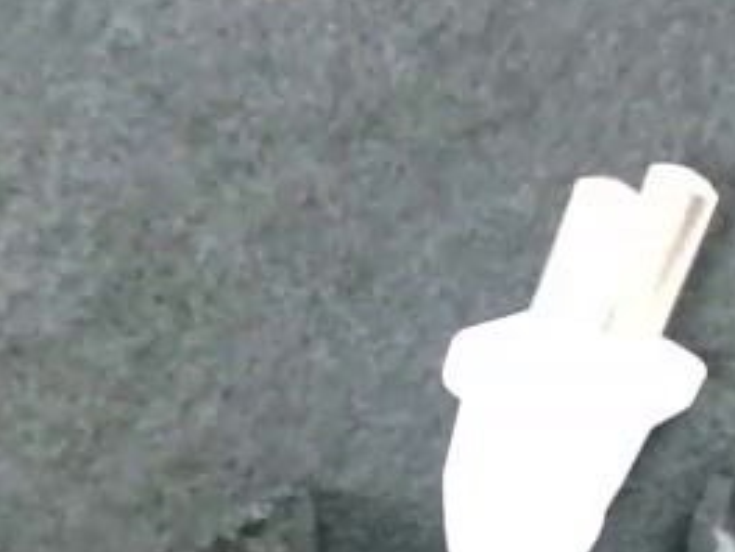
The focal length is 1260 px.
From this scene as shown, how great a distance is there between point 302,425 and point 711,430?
3.8 centimetres

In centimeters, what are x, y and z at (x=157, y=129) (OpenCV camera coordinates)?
(-1.8, -1.3, 11.2)

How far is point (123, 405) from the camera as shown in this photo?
118 mm

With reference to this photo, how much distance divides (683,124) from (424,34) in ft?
0.078

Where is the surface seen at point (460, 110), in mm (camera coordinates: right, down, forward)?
(8, -14, 111)

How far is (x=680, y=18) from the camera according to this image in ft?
0.356

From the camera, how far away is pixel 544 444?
0.102m

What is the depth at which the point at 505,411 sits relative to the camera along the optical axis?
0.103m

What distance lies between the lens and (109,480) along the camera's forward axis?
120mm

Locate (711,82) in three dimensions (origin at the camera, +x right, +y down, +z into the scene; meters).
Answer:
(0.030, -0.017, 0.110)

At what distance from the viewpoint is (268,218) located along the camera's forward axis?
0.373 feet

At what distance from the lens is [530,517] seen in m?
0.104

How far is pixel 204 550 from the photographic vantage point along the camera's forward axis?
0.113 metres

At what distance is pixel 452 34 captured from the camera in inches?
4.31

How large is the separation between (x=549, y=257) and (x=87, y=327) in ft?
0.139

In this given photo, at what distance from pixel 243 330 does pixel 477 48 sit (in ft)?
0.107

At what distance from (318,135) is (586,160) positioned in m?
0.024
